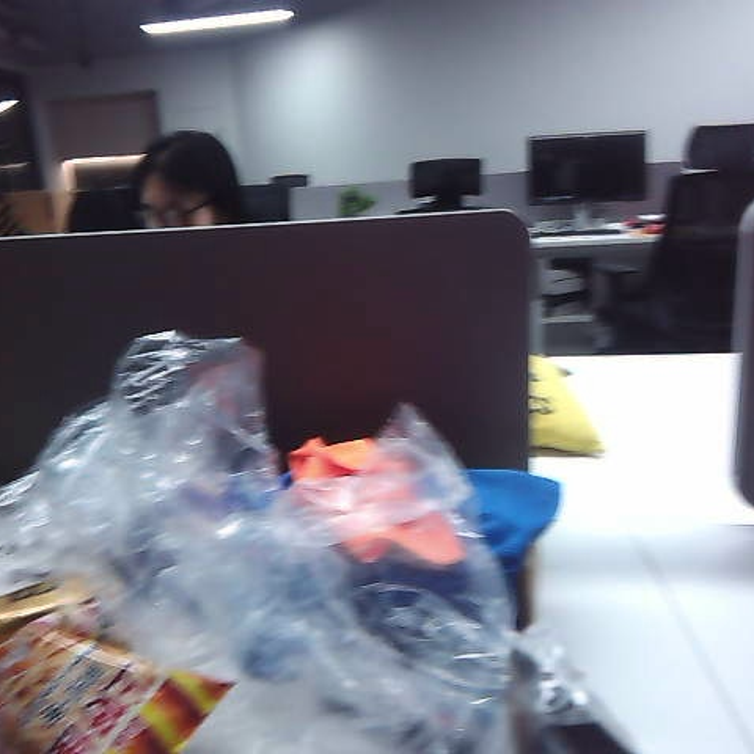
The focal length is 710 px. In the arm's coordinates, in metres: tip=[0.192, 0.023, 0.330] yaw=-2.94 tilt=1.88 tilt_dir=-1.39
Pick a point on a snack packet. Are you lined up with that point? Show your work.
Snack packet: pixel (55, 691)
Spot straight below the gripper: below the picture
Gap right in the picture ≈ -0.171 m
Gap up in the picture ≈ 0.321 m
Picture right, in the arm's axes = (cos(yaw), sin(yaw)) = (cos(-2.94), sin(-2.94)) = (-0.980, -0.200)
Picture up, in the arm's axes = (-sin(yaw), cos(yaw)) = (0.200, -0.980)
Move = gap right · picture right + gap up · picture up = -0.171 · (-0.980, -0.200) + 0.321 · (0.200, -0.980) = (0.232, -0.280) m
New position = tip + move = (0.192, 0.023) + (0.232, -0.280) = (0.424, -0.257) m
Distance to move = √(0.232² + (-0.280)²) = 0.364 m
Lined up (within 0.02 m)? 0.364 ≥ 0.02, so no
